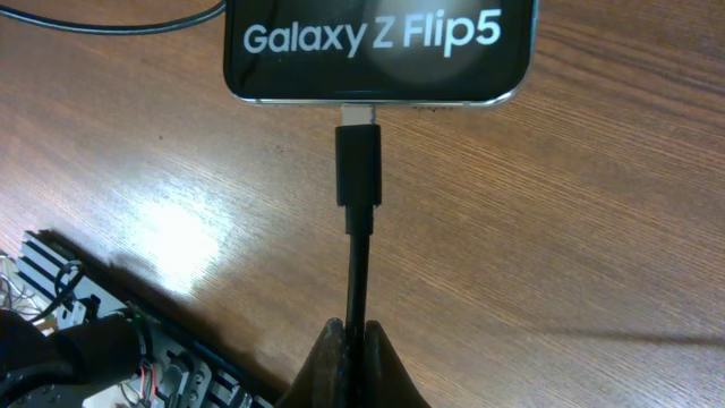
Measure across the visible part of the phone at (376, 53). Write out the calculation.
True size ≈ 6.7 cm
Edge pixels: (225, 53), (531, 53)
Apparent size = 531 - 225 = 306 px
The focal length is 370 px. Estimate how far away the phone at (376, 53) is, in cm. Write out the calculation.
Depth = focal length · true size / apparent size = 370 · 6.7 / 306 = 8.1 cm
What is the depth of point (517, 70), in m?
0.071
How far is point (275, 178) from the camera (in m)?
0.330
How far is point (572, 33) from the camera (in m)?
0.252
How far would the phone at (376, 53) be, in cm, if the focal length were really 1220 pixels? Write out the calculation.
Depth = focal length · true size / apparent size = 1220 · 6.7 / 306 = 26.7 cm
